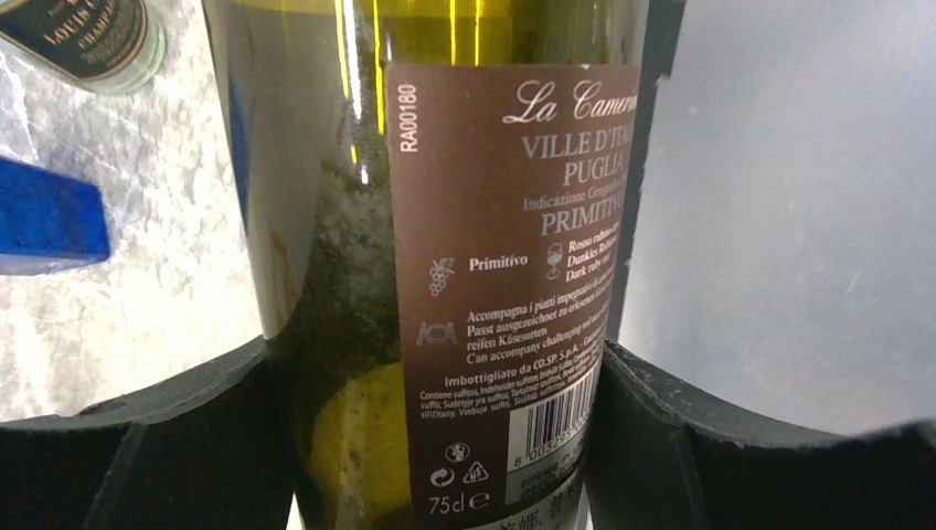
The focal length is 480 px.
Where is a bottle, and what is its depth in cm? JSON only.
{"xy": [431, 115], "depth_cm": 5.8}
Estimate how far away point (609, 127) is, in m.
0.07
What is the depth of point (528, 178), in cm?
6.4
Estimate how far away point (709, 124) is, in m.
0.37
